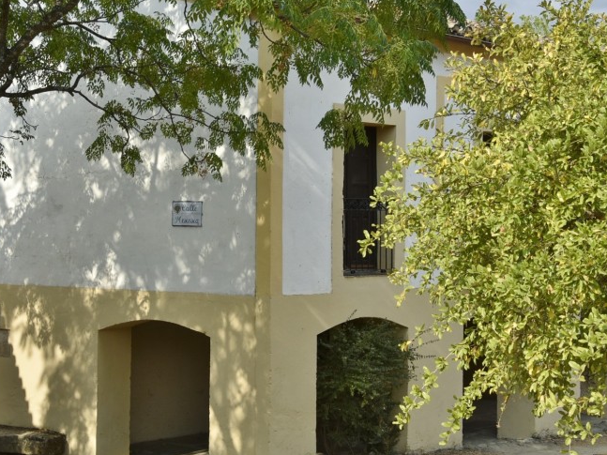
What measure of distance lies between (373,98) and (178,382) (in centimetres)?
558

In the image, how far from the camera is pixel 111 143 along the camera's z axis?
41.4ft

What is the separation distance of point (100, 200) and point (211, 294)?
2.05 meters

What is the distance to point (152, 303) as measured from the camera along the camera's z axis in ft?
41.8

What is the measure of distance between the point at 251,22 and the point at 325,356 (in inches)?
166

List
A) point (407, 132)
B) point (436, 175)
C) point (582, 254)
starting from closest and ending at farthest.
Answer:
point (582, 254), point (436, 175), point (407, 132)

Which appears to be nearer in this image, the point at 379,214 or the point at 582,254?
the point at 582,254

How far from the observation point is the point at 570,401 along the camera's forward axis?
5611mm

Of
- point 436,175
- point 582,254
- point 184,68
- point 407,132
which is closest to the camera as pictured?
point 582,254

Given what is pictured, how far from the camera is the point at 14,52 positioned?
400 inches

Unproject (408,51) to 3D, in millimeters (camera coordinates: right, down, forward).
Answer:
(963, -1616, 9557)

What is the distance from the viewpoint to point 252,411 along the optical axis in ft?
39.7

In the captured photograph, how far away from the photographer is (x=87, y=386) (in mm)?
13033

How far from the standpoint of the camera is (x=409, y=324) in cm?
1388

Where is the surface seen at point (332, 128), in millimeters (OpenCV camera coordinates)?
(313, -1072, 11245)

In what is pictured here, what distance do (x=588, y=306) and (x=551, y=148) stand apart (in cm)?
88

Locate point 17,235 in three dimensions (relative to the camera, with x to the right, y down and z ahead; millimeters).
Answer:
(-3771, 99, 13715)

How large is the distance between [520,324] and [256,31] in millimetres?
4784

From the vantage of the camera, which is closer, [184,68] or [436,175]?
[436,175]

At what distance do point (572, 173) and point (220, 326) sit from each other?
23.6 feet

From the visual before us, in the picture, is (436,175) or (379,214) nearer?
(436,175)

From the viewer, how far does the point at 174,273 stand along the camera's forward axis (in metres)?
12.6

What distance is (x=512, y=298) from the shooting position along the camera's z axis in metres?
5.63
